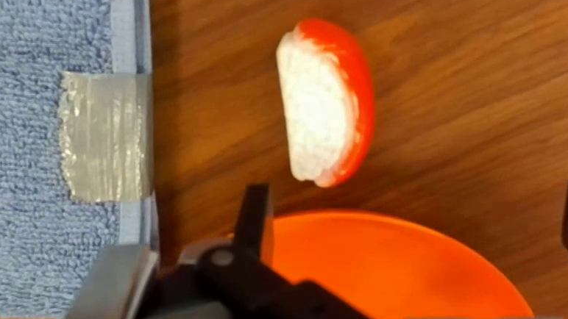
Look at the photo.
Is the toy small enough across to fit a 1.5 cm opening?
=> No
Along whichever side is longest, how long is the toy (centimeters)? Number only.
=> 5.7
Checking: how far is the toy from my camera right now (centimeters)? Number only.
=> 17.7
